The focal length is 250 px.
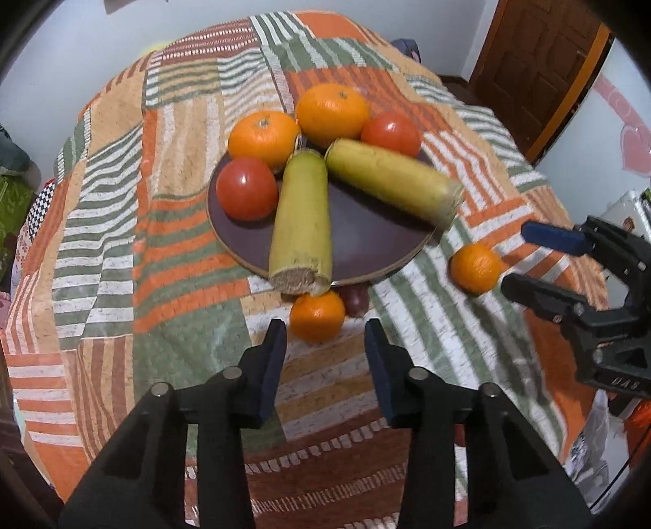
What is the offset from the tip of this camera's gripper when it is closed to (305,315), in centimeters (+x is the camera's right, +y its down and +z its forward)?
(-1.1, -0.5, 0.7)

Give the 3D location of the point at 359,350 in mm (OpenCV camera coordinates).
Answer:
(21, 55, 147)

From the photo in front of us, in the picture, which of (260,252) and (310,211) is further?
(260,252)

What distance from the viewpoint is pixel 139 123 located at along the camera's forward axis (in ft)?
0.76

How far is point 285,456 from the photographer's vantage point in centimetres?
11.4

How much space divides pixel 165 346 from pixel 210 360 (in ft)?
0.14

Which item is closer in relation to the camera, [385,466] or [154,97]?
[385,466]

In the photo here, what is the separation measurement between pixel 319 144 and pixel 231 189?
92mm

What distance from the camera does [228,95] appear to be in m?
0.27

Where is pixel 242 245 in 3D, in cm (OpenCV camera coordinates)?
(-5.7, -1.2, 16.4)

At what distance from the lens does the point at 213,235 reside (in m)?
0.17

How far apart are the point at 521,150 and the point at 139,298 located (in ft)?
7.13

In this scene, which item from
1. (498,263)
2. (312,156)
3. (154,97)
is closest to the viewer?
(498,263)

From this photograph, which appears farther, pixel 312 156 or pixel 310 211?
pixel 312 156

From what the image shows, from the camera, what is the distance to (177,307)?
0.15m

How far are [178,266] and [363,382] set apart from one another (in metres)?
0.15

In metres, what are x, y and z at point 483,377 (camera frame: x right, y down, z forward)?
(0.107, 0.078, 0.133)

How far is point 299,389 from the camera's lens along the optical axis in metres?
0.14

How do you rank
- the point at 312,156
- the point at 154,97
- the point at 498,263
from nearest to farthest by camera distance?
the point at 498,263
the point at 312,156
the point at 154,97

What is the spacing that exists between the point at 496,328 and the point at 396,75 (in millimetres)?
386

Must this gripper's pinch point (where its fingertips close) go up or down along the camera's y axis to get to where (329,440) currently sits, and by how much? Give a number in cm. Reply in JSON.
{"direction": "down", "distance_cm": 6.8}

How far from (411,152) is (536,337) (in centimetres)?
18.4

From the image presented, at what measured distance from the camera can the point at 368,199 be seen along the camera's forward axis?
193 millimetres

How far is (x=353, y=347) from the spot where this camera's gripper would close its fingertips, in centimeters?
3.1

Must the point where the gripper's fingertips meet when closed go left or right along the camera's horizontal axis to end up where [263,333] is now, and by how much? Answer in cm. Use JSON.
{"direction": "left", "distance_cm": 4.0}

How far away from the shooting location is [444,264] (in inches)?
6.70

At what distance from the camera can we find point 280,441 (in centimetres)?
11.8
